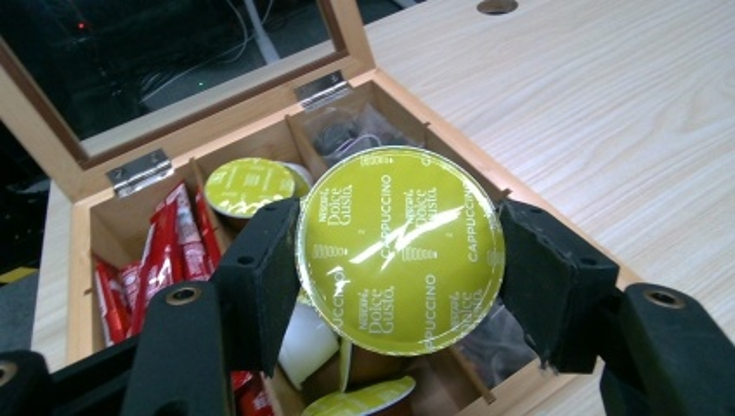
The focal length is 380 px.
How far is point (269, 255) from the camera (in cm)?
7.4
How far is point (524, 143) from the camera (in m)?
0.31
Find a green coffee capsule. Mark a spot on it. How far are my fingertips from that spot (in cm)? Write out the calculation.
Where the fingertips would meet: pixel (399, 233), depth: about 11.4 cm
Green coffee capsule: pixel (399, 250), depth: about 8.6 cm
Forward = object depth - fingertip depth = 8.6 - 11.4 = -2.8 cm
Right of the fingertips: about -0.2 cm
Down from the fingertips: about 0.2 cm
Distance = sqrt(forward^2 + right^2 + down^2) = sqrt((-2.8)^2 + (-0.2)^2 + 0.2^2) = 2.8 cm
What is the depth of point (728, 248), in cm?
22.8
